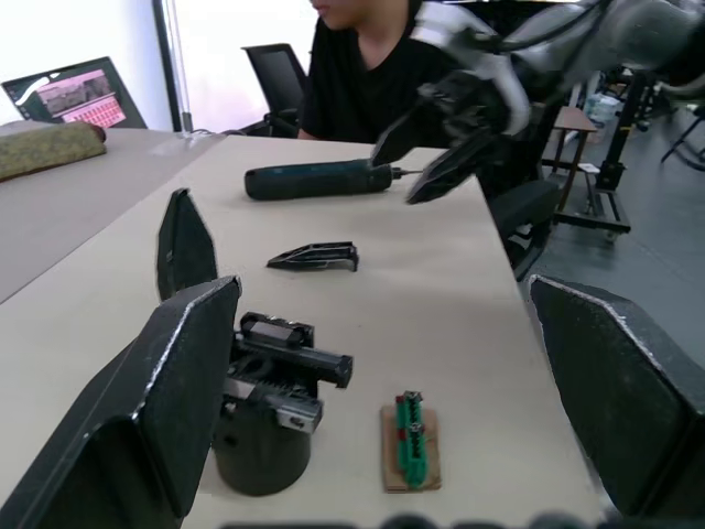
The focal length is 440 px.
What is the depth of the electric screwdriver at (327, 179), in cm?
52.2
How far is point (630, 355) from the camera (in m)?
0.067
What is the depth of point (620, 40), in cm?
31.3
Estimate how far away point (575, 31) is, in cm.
31.6
